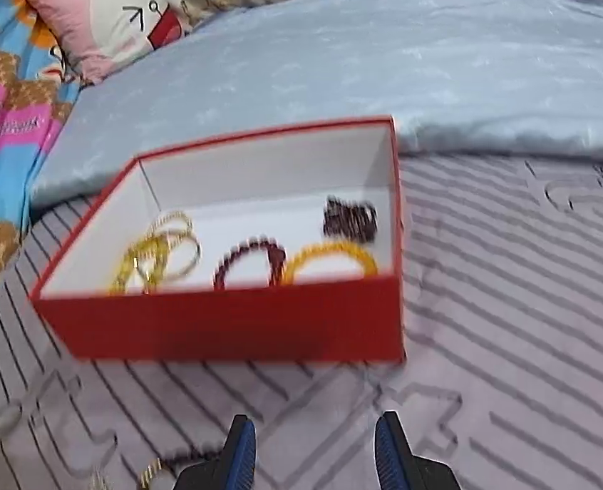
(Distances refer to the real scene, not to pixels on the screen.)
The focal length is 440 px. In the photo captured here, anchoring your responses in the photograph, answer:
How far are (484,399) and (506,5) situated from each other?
0.92m

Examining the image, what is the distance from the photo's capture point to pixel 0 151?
53.0cm

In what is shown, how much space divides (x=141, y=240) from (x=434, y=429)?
11.19 inches

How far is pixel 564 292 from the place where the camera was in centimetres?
24.1

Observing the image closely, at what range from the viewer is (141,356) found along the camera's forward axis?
26.2 cm

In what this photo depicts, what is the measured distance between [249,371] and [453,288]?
0.13 meters

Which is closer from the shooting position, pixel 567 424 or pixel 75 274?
pixel 567 424

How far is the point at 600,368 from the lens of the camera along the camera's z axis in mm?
194

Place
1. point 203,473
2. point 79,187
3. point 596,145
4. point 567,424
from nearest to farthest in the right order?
1. point 203,473
2. point 567,424
3. point 596,145
4. point 79,187

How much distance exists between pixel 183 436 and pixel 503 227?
10.04 inches

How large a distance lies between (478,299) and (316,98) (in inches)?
11.97

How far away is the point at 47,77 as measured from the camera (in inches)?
27.57

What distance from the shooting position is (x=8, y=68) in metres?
0.63

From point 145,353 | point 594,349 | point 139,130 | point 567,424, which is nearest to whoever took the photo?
point 567,424

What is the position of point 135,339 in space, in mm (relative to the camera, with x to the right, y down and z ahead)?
(-101, 54, 249)

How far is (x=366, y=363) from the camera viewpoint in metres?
0.23

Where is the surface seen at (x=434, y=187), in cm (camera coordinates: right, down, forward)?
(10.8, -4.9, 35.1)

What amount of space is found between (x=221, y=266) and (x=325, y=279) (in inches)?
5.63

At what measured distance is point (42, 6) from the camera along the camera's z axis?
0.76 m

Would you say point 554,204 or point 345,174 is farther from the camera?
point 345,174

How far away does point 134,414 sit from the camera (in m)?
0.24

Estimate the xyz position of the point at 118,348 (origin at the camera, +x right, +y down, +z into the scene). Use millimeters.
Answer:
(-117, 62, 259)

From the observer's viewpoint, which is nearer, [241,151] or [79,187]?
[241,151]
